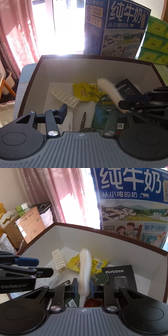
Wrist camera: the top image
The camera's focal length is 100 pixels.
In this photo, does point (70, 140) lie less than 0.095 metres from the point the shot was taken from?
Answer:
yes
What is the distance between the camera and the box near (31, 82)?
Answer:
0.186 metres
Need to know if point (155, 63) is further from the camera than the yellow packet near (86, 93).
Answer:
yes
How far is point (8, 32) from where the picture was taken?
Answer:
0.749 metres
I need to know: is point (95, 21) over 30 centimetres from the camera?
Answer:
no
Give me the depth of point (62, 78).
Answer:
0.305 metres
